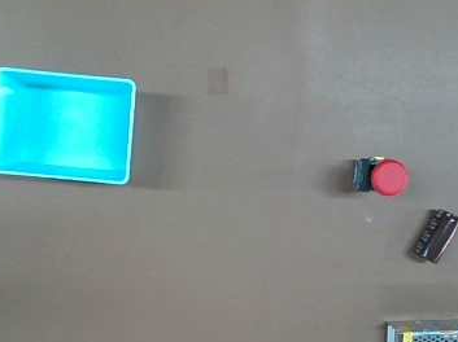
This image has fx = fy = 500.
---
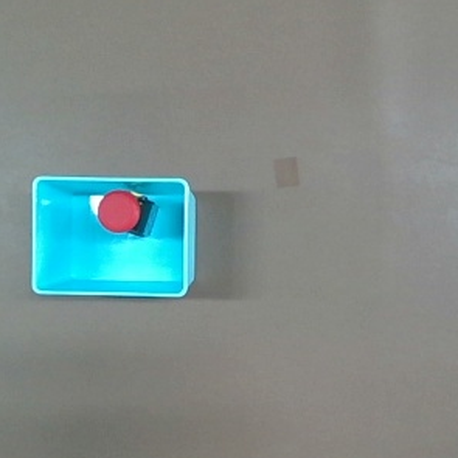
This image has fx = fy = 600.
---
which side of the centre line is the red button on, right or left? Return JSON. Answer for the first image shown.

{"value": "right"}

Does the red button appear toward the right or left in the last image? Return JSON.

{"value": "left"}

